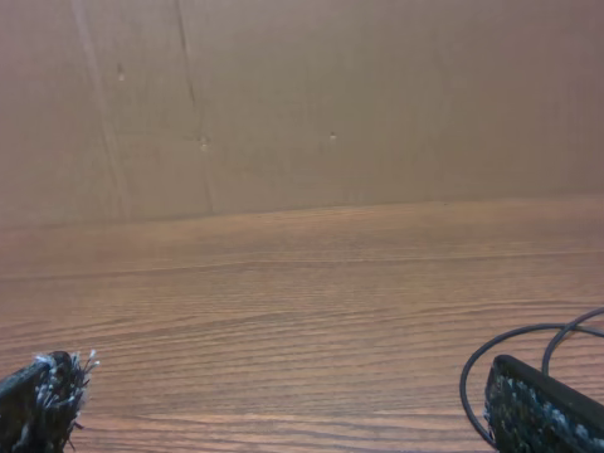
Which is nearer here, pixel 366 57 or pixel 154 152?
pixel 366 57

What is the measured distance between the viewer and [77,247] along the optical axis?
58.7 centimetres

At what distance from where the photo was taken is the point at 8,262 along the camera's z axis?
1.837 feet

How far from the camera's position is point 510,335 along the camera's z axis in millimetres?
358

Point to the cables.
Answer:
(595, 329)

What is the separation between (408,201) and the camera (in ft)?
2.08

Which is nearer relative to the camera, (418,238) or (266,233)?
(418,238)

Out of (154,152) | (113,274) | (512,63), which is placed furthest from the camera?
(154,152)

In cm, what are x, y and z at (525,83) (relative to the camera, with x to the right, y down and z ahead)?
(30.1, -19.3, 55.5)

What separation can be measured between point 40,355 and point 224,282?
19.3 centimetres

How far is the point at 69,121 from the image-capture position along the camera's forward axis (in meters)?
0.60

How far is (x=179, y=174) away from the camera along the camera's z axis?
0.62 meters

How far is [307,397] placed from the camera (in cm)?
31.5

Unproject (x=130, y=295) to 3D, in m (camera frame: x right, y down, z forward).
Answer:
(-0.197, 0.079, 0.462)

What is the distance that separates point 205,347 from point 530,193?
524 millimetres

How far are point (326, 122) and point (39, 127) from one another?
1.420 feet

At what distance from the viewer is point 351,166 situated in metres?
0.61

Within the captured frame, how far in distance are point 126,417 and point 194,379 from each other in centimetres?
5.7
